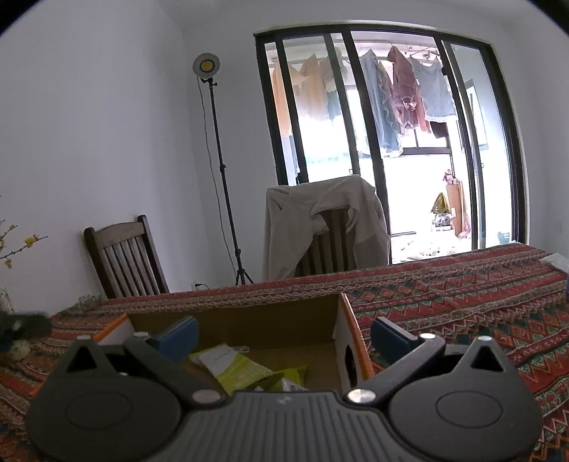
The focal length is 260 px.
What's the depth of the surface at x=242, y=338 in this frame? Reply in plain English. Answer: Seen from the camera, the surface at x=242, y=338 lies at a depth of 0.35 m.
Determine whether the surface at x=397, y=70 or the surface at x=153, y=206 is closer to the camera. Reply in plain English. Answer: Of the surface at x=397, y=70 and the surface at x=153, y=206, nearest the camera position is the surface at x=153, y=206.
Estimate the camera's range to the surface at x=490, y=219. Reply in plain English. Answer: The surface at x=490, y=219 has a depth from the camera of 1.92 m.
Who's farther from the camera here, the surface at x=409, y=181 or the surface at x=491, y=304? Reply in plain English. Answer: Comparing the surface at x=491, y=304 and the surface at x=409, y=181, the more distant object is the surface at x=409, y=181.
need distance the surface at x=242, y=338 to the surface at x=490, y=219
Reply in plain English. Answer: A straight line from the surface at x=242, y=338 to the surface at x=490, y=219 would be 2.58 m long.
If I drew a straight line from the surface at x=409, y=181 to the surface at x=153, y=206, how long would it be? Reply in plain English. Answer: The surface at x=153, y=206 lies at a distance from the surface at x=409, y=181 of about 3.18 m.
